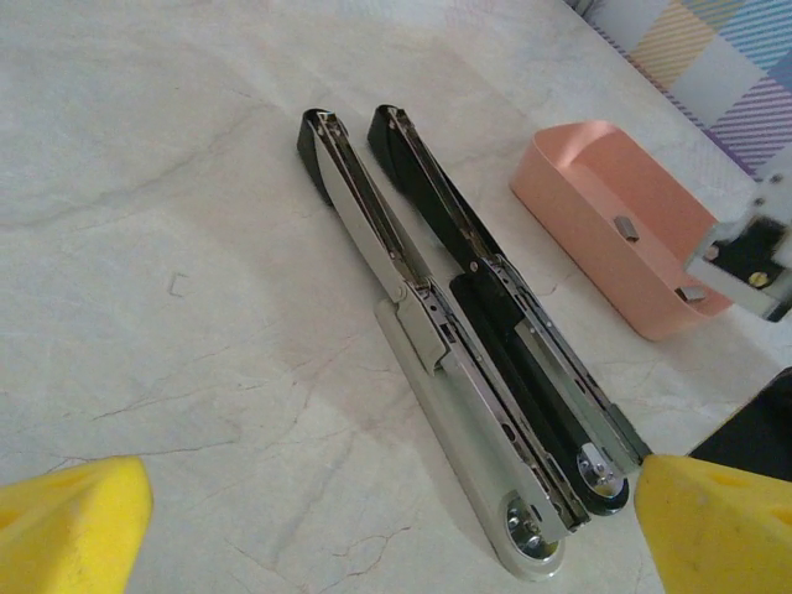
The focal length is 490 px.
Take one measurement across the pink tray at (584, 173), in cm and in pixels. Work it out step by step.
True size ~ 19.3 cm
Edges: (546, 128), (711, 316)
Apparent size = sqrt((711 - 546)**2 + (316 - 128)**2) = 250 px
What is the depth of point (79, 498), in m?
0.07
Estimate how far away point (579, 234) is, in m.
0.35
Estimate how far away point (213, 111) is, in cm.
31.7
